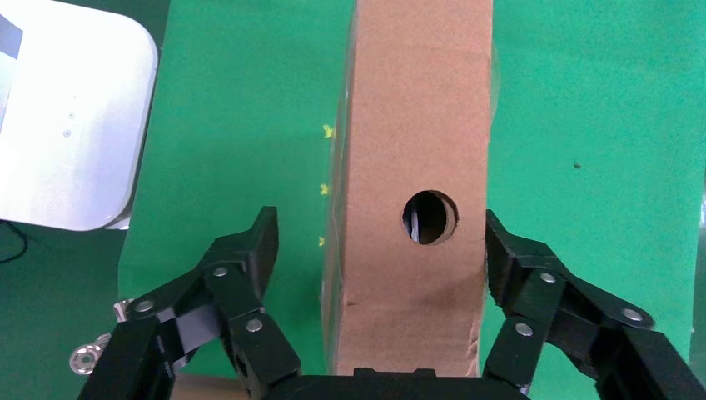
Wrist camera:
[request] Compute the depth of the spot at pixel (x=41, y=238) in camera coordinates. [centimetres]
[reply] 39.7 centimetres
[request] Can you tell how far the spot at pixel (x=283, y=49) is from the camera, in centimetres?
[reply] 39.3 centimetres
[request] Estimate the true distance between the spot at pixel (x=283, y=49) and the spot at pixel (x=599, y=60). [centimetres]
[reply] 35.2 centimetres
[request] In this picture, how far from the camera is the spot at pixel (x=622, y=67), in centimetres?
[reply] 40.2 centimetres
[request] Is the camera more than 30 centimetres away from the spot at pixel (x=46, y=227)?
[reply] Yep
